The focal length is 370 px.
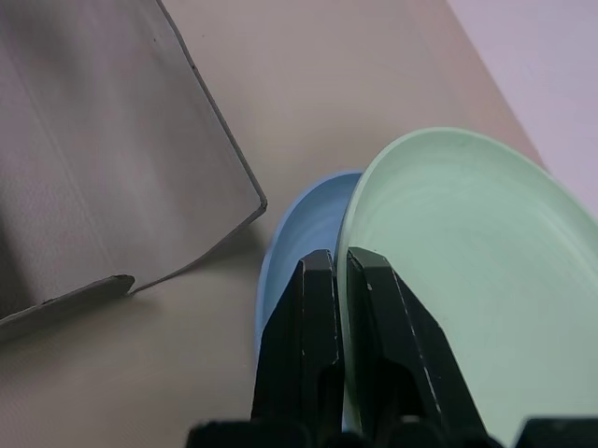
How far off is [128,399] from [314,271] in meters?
0.091

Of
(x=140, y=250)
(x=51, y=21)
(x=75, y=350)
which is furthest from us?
(x=51, y=21)

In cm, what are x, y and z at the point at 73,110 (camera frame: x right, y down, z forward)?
(-9.5, -5.0, 15.8)

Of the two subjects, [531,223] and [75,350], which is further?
[531,223]

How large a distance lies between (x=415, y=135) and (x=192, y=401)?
130 millimetres

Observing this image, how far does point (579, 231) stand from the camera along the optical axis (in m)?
0.177

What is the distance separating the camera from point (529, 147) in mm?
490

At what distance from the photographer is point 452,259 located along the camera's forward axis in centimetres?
15.3

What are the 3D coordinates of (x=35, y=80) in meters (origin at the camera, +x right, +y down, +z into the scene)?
(-0.108, -0.061, 0.153)

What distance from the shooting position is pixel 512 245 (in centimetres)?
17.3

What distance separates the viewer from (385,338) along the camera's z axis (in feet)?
0.217

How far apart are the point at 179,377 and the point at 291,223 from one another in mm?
82

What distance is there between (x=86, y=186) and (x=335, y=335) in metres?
0.125

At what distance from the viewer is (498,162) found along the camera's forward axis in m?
0.171

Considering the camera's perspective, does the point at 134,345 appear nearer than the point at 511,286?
Yes

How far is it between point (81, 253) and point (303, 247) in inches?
3.83

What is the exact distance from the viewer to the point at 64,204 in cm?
13.9

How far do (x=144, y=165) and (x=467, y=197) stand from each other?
14.8 centimetres

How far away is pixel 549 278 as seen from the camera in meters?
0.174

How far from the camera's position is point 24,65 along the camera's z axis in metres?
0.153

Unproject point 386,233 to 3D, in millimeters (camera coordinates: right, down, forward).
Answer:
(34, 3, 136)

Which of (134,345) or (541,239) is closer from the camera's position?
(134,345)

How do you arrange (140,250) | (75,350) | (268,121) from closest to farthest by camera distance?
(75,350), (140,250), (268,121)
